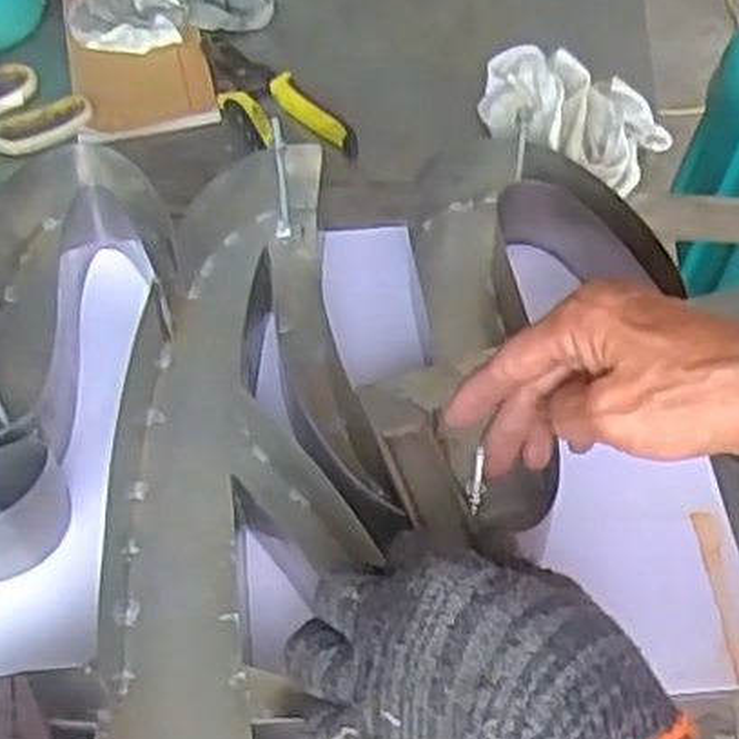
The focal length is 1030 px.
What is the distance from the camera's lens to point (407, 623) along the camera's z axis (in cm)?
35.1

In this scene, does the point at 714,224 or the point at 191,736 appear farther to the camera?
the point at 714,224

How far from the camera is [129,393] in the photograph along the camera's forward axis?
1.878ft

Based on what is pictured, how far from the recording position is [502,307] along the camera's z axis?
0.615 metres

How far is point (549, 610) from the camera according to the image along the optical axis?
352 millimetres

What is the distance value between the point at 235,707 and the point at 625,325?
0.243 metres

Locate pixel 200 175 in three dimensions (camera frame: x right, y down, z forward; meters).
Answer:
(-0.118, -0.135, 0.727)

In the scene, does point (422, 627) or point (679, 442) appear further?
point (679, 442)

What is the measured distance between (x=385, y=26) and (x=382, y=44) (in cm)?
2.8

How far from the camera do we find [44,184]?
68.4 cm

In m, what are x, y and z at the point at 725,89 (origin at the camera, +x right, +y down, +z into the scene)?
(0.291, -0.228, 0.852)

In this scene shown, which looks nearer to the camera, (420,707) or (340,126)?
(420,707)

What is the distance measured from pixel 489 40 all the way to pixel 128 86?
0.284 metres

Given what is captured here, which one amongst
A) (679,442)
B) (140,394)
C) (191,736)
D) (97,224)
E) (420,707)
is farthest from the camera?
(97,224)

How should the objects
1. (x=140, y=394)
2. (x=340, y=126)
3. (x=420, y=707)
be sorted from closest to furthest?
(x=420, y=707), (x=140, y=394), (x=340, y=126)

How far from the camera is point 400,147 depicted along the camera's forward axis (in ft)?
2.385

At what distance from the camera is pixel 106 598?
49.6 cm

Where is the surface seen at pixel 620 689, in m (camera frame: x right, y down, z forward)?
(0.082, 0.105, 0.332)

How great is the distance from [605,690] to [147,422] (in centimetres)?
31.6

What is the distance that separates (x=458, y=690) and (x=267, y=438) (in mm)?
235

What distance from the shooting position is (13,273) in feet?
2.133

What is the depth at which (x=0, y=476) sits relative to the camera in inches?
20.23

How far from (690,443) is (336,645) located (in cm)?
15.2
